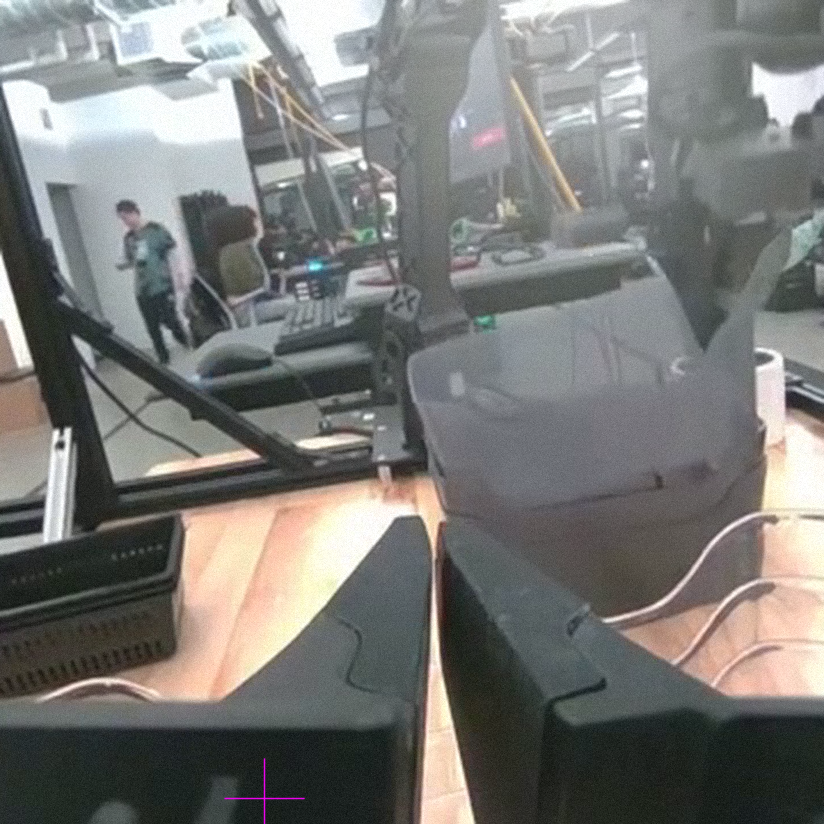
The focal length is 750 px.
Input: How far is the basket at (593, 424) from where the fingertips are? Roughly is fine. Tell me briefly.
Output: Right now, the basket at (593, 424) is 13in from the gripper tips.
